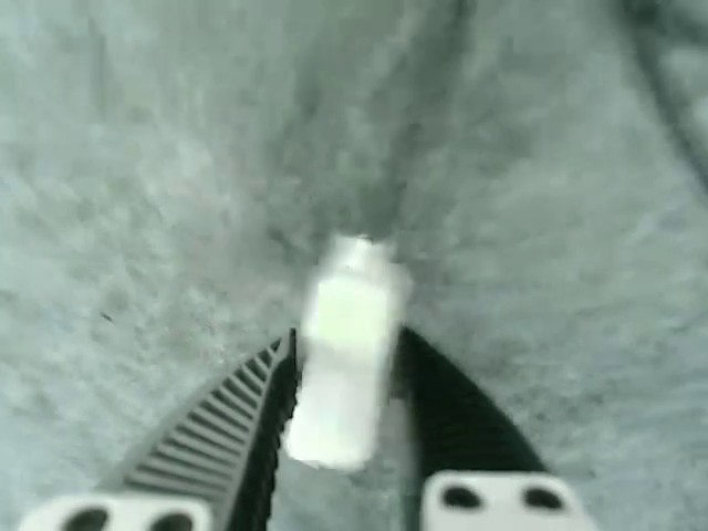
Assess if the point at (20, 510) is at a larger distance from the camera than the socket at (347, 355). Return a boolean. -> True
ok so the point at (534, 404) and the point at (146, 497), which one is further away from the camera in this shot -> The point at (534, 404).
What's the camera's distance to the point at (183, 364)? -> 0.133 meters.
Camera-to-point at (533, 385) range? -> 0.138 meters.
the depth at the point at (147, 387)? -> 0.136 meters.
